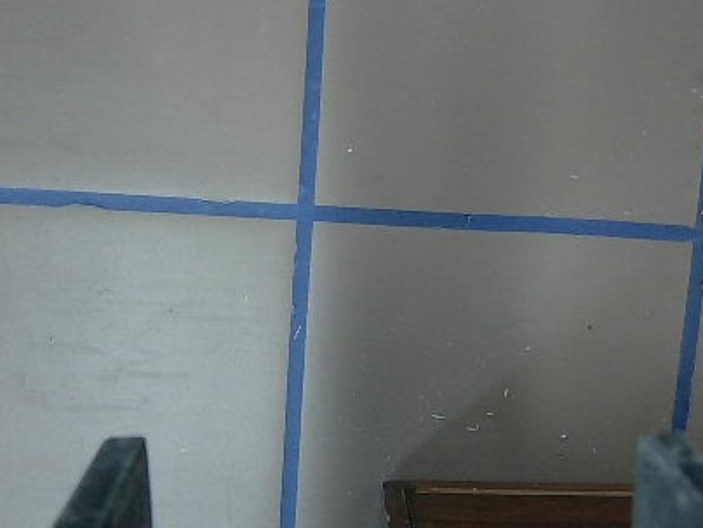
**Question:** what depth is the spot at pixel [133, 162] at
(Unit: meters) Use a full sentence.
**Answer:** The distance between the lens and the spot at pixel [133, 162] is 0.480 meters.

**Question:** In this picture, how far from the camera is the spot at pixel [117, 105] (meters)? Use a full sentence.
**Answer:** The spot at pixel [117, 105] is at a depth of 0.475 meters.

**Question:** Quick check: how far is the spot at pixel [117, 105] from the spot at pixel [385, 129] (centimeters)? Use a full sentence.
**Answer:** distance from the spot at pixel [117, 105] to the spot at pixel [385, 129] is roughly 15.9 centimeters

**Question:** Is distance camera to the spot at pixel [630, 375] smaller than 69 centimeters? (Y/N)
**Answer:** Y.

